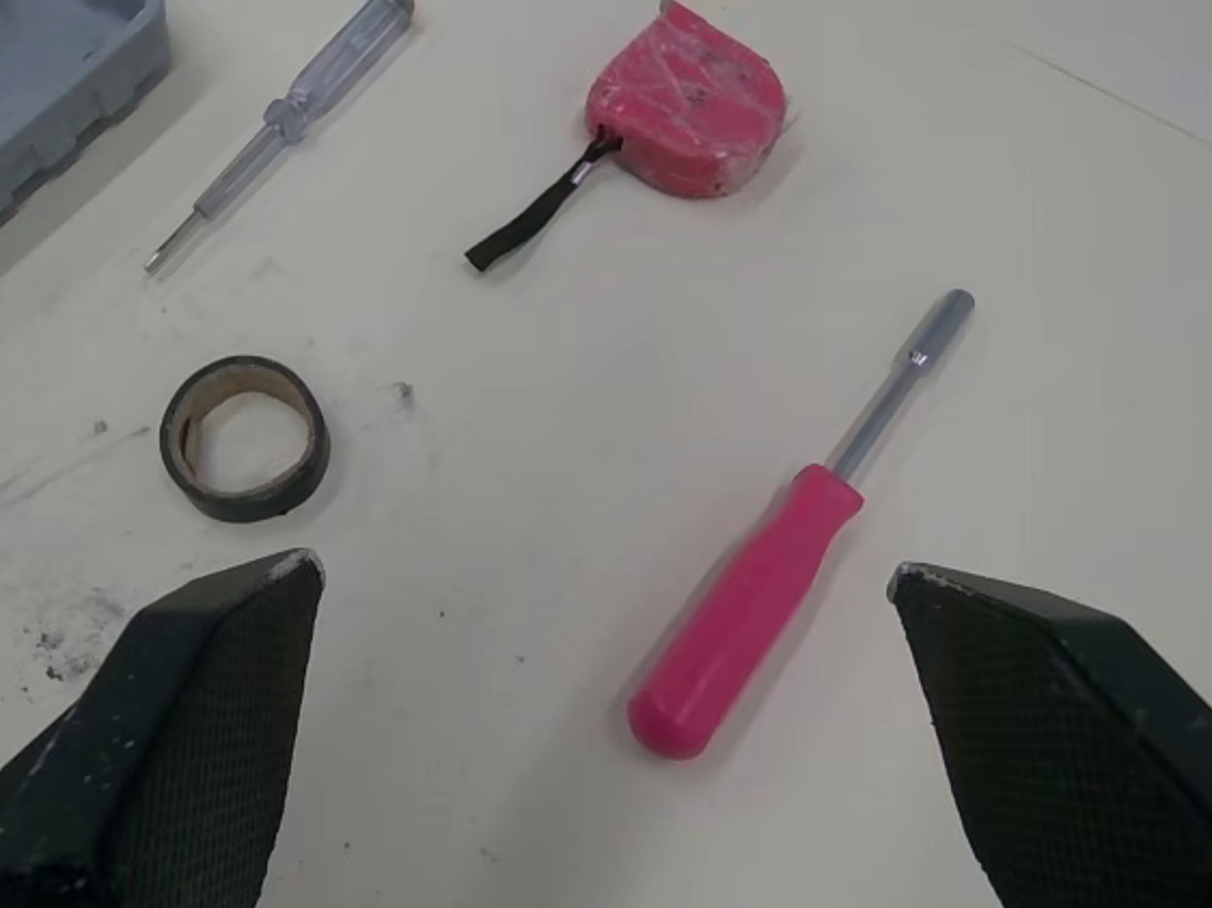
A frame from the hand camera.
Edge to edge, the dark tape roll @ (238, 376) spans 3.9 cm.
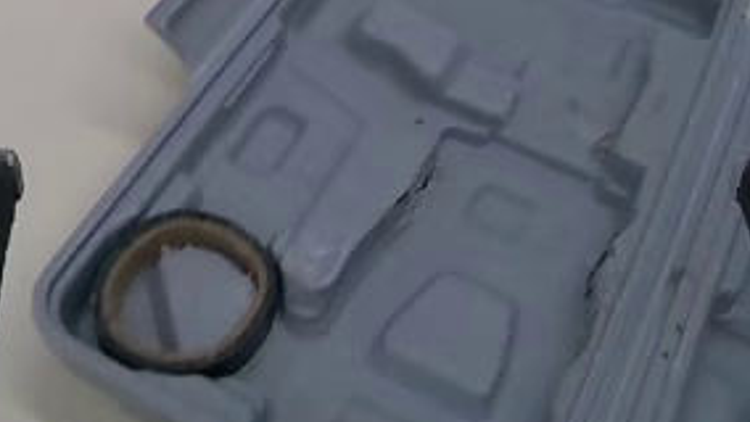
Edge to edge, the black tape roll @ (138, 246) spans 4.2 cm.
